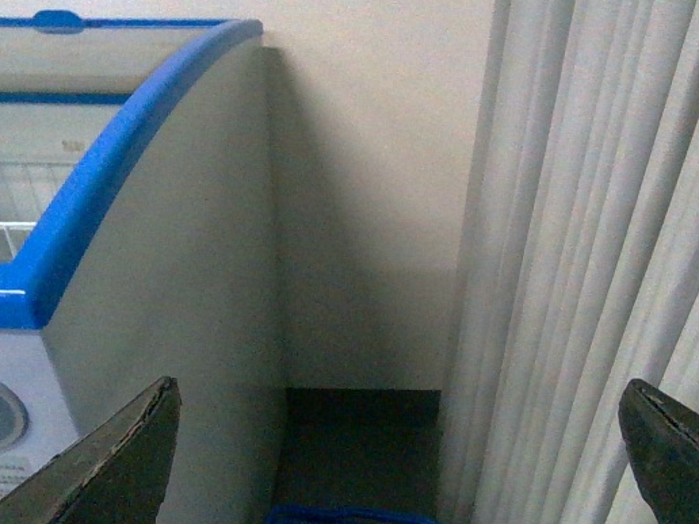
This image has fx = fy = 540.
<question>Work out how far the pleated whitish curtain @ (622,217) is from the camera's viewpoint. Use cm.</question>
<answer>38.5 cm</answer>
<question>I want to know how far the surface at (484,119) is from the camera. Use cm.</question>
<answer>68.7 cm</answer>
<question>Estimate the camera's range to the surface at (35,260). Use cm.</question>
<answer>27.5 cm</answer>
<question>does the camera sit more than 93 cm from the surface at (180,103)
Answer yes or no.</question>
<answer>no</answer>
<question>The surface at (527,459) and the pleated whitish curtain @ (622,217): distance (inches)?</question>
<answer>12.5 in</answer>
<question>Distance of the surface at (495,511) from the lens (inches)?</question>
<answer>26.5 in</answer>
